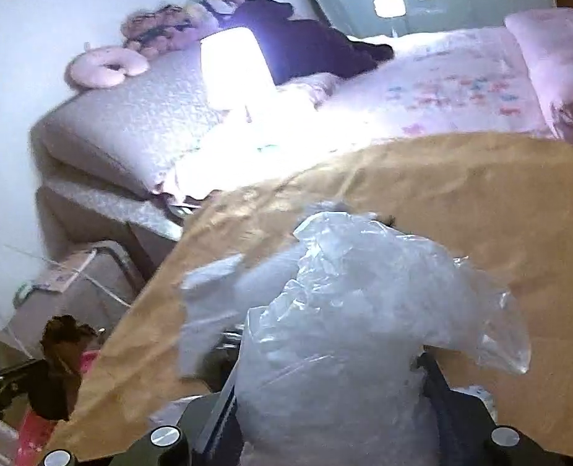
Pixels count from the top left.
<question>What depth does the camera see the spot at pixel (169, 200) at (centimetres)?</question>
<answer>Around 107.8 cm.</answer>
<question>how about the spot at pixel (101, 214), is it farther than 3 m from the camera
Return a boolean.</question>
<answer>False</answer>
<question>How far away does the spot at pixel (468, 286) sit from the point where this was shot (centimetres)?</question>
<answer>Around 11.6 cm.</answer>
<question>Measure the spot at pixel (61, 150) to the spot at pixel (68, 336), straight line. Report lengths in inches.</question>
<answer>Around 45.4 in.</answer>
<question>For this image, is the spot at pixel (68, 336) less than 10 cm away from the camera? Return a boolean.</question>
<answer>False</answer>
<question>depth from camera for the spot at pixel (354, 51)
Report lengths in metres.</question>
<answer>Around 1.533 m.</answer>
